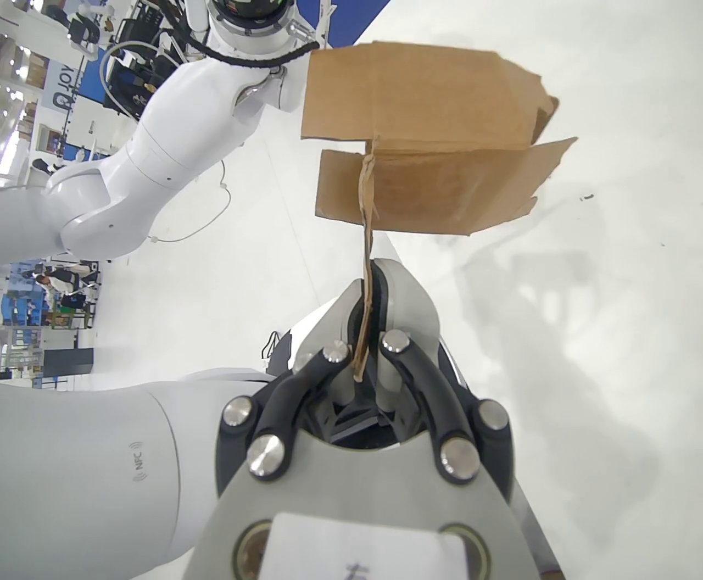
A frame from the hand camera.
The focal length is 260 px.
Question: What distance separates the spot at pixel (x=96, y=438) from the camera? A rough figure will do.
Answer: approx. 24 cm

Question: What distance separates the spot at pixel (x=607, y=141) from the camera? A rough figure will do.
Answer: approx. 25 cm

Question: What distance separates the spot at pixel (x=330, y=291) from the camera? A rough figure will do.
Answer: approx. 135 cm

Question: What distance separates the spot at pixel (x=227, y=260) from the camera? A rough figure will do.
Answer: approx. 202 cm

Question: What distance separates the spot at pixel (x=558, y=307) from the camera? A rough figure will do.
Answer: approx. 26 cm

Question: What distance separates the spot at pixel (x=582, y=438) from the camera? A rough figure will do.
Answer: approx. 24 cm

